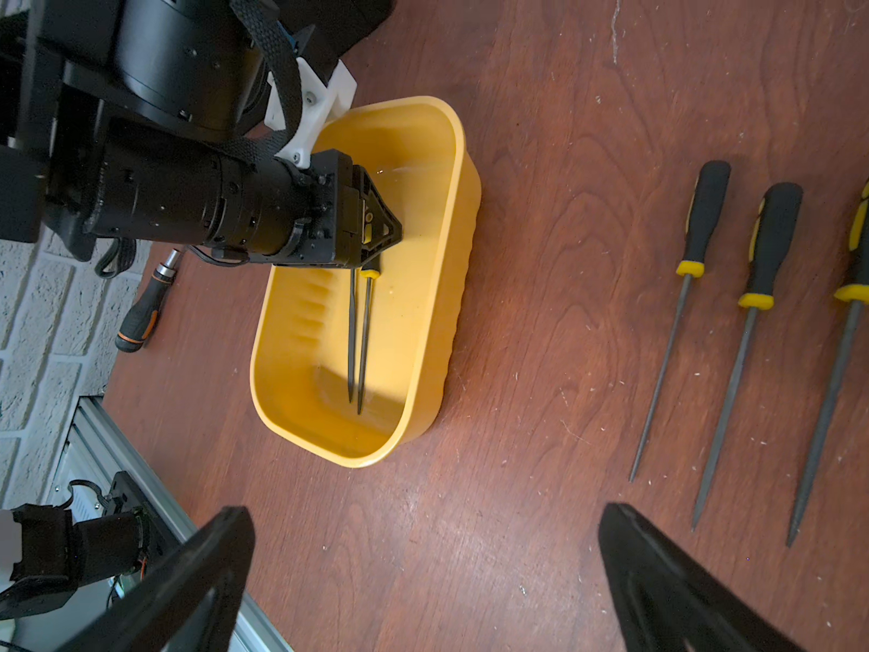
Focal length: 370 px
Exercise: find the lateral displacement from the fingertips to the laid-out files located at 766,252. Measure in cm.
Right: 17.0 centimeters.

From the fingertips, how far forward (along the gripper axis) is the laid-out files located at 766,252? Measure in cm.
11.8 centimeters.

In the picture from the camera on the wrist, what's the up/down difference between the laid-out files located at 766,252 and the gripper's direction line? Measure in cm.
Up: 3.4 centimeters.

